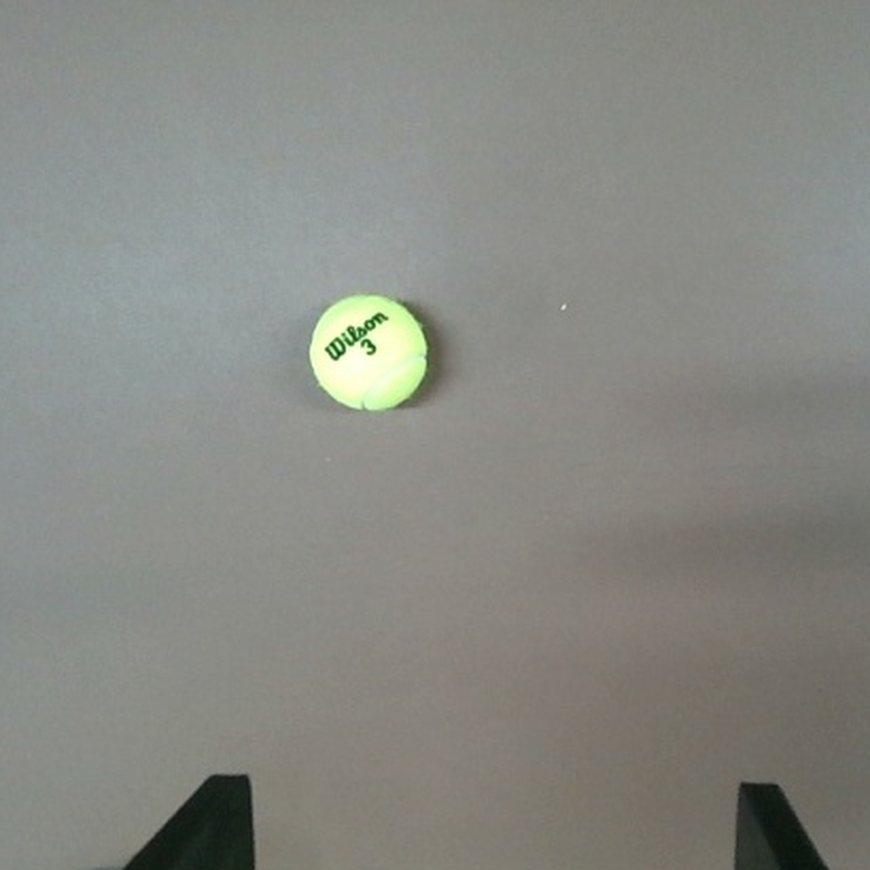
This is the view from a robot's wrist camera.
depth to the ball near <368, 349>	47 cm
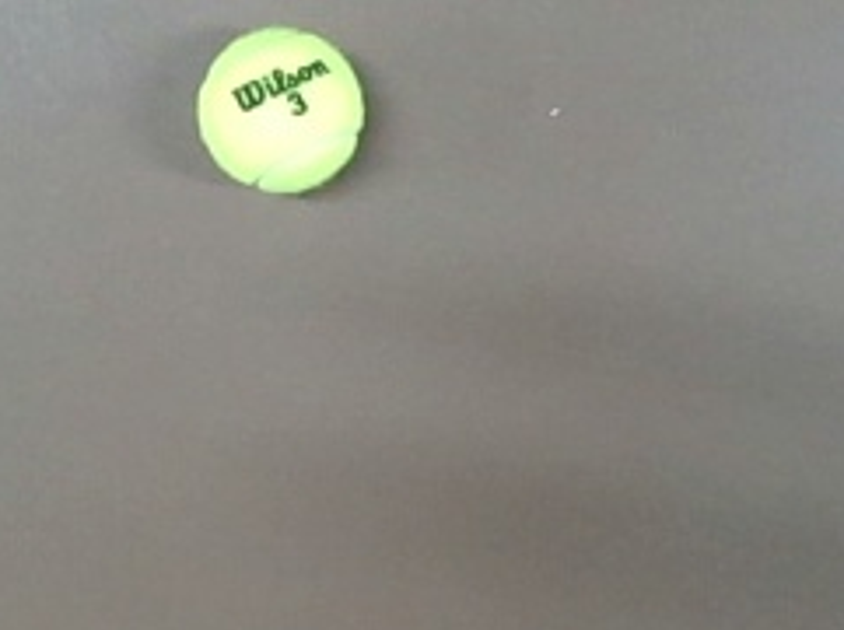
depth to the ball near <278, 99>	54 cm
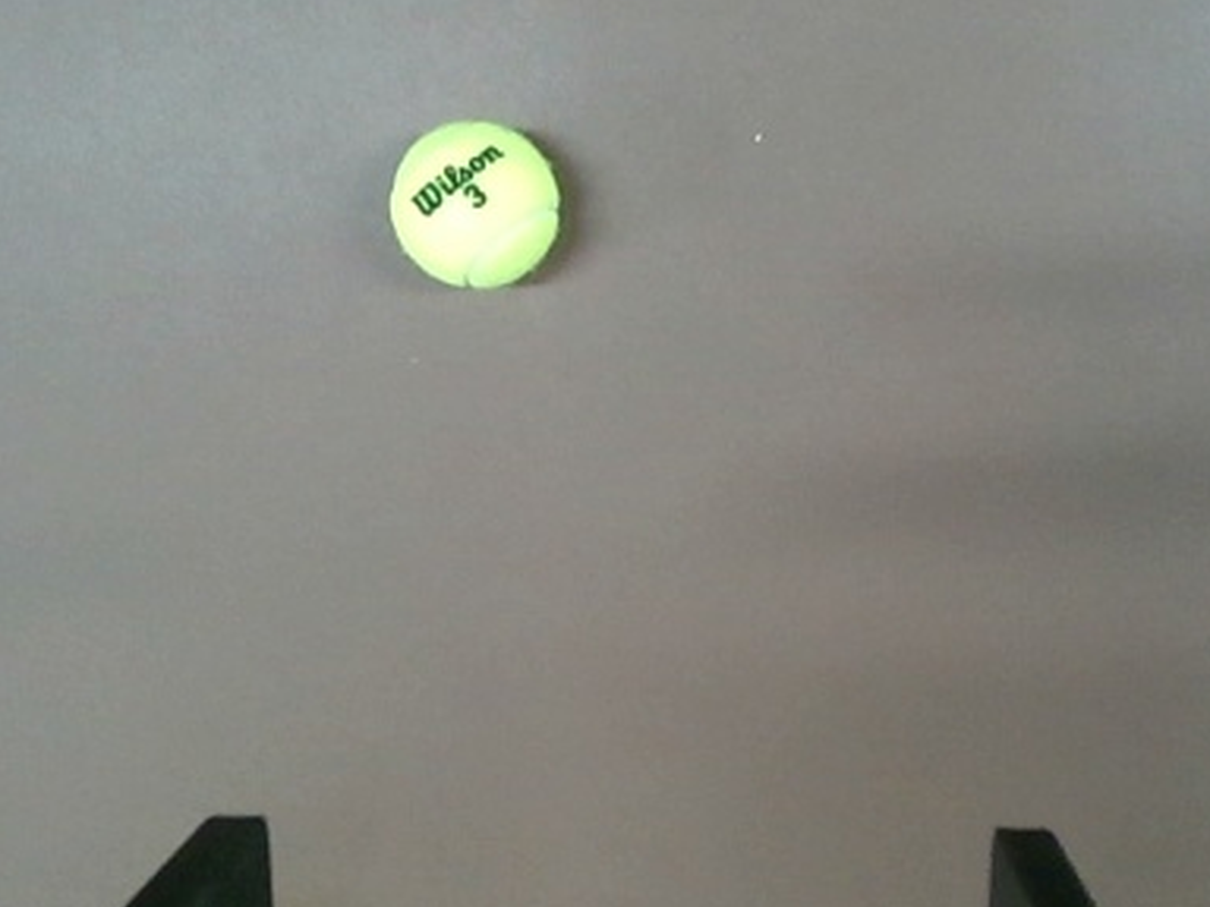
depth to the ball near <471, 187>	48 cm
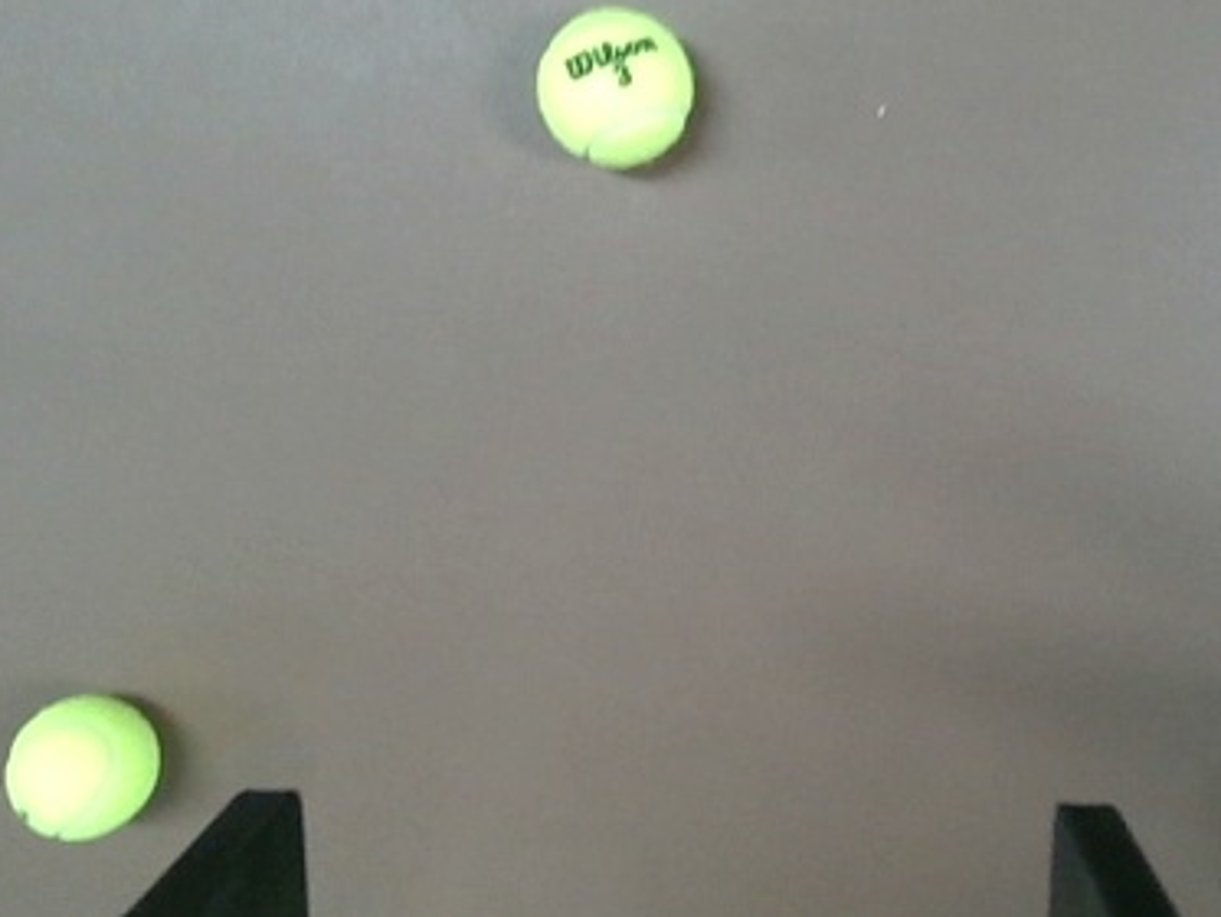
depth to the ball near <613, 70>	54 cm
